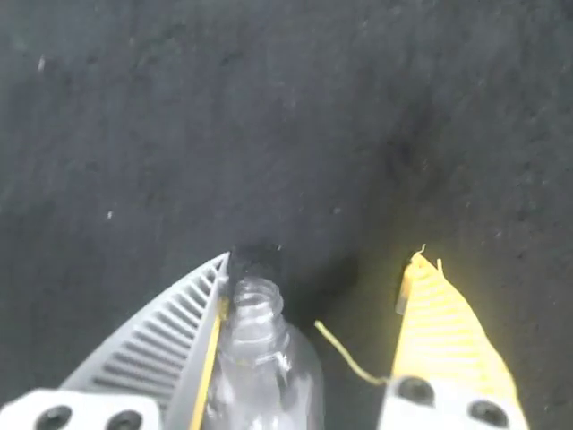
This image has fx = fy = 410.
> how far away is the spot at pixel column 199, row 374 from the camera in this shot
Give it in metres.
0.09m.
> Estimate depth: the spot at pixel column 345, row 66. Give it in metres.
0.12m.
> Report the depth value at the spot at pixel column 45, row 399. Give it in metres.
0.07m.
